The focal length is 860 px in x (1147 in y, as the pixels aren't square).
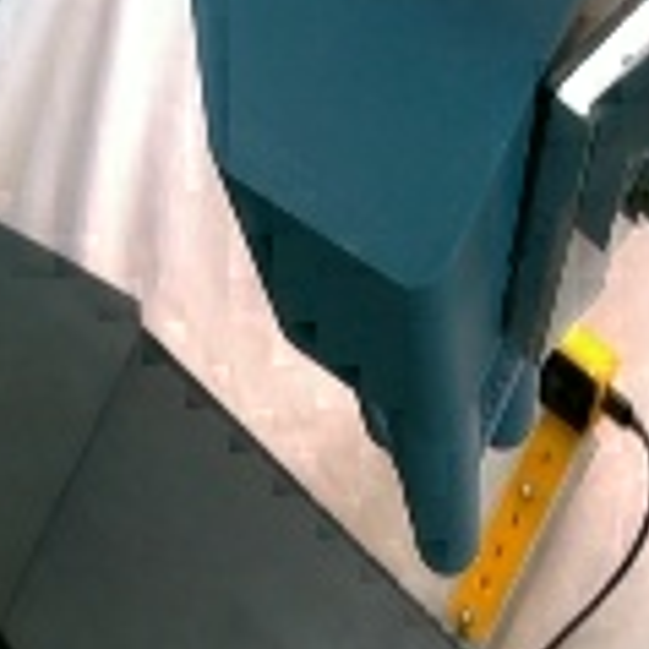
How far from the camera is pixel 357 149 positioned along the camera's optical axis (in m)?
0.111

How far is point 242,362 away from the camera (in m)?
0.769

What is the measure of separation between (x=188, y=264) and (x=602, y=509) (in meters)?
0.414

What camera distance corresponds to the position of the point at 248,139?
11.4 centimetres

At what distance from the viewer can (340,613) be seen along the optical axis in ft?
1.802

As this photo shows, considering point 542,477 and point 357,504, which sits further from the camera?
point 357,504

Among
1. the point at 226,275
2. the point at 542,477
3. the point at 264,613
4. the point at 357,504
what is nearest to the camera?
the point at 264,613

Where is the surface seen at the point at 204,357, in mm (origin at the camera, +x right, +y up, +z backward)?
(-109, -23, -786)

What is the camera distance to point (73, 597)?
0.545 meters

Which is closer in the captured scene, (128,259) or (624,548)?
(624,548)

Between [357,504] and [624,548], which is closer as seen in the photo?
[624,548]

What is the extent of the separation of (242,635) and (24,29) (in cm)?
65.4

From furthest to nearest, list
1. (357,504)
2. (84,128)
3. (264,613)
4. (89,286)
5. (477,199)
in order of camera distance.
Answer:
1. (84,128)
2. (357,504)
3. (89,286)
4. (264,613)
5. (477,199)

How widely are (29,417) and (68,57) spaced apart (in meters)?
0.454

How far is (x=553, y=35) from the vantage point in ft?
0.369

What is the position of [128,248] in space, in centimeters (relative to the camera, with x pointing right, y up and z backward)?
(-19.3, 5.7, -84.9)

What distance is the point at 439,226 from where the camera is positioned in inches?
4.20

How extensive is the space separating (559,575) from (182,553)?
0.892 ft

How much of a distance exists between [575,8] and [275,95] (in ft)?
0.135

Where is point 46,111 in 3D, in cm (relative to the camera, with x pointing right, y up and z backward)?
(-30.1, 17.3, -93.1)

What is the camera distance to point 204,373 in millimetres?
781

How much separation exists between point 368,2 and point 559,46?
2.6cm

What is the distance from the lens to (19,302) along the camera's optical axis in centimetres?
58.2
